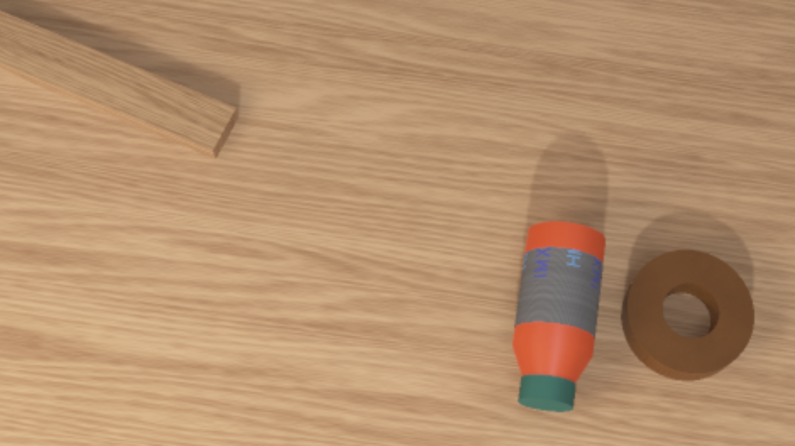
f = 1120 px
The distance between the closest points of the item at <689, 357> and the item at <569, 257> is 16 mm.
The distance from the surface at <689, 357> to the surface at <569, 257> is 88 mm.
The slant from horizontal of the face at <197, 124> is 0°.
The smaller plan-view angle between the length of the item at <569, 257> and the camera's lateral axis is 80°.
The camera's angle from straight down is 20°.
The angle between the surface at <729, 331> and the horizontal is 0°.
